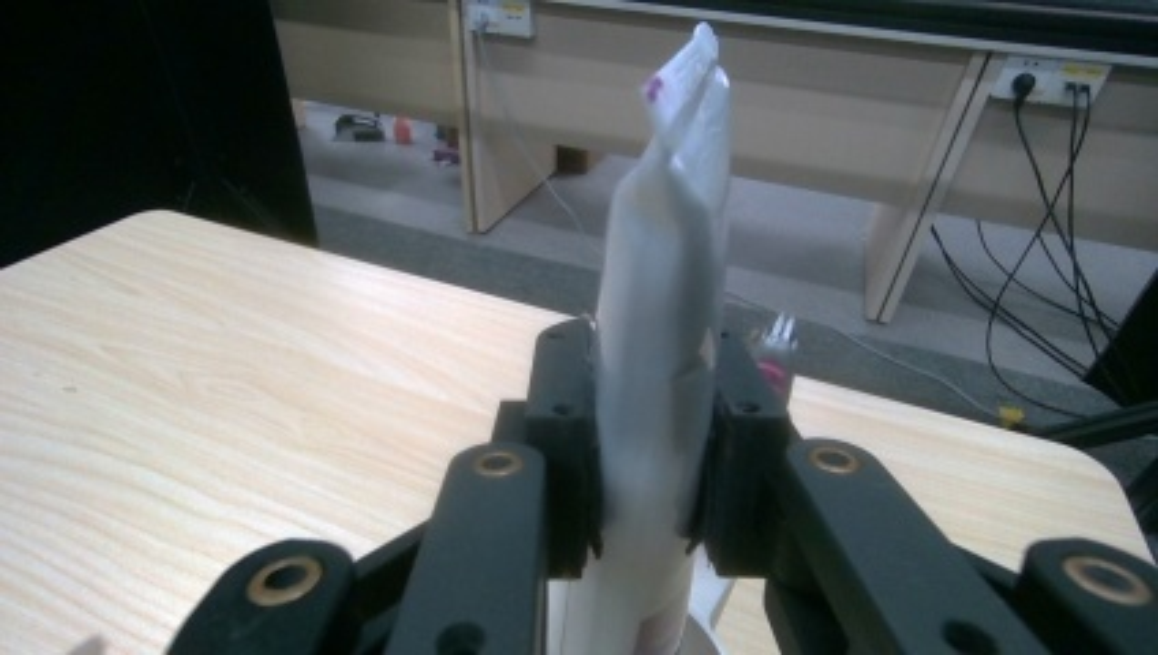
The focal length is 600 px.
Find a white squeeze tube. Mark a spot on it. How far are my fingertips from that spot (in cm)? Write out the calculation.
Where the fingertips would meet: at (625, 362), depth: about 11.2 cm
White squeeze tube: at (621, 607), depth: about 8.8 cm
Ahead = object depth - fingertip depth = 8.8 - 11.2 = -2.4 cm
Right of the fingertips: about -0.3 cm
Down from the fingertips: about 3.5 cm
Straight-line distance = sqrt(ahead^2 + right^2 + down^2) = sqrt((-2.4)^2 + (-0.3)^2 + 3.5^2) = 4.3 cm
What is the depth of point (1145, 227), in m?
1.20
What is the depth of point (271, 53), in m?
1.25
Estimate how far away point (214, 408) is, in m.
0.36
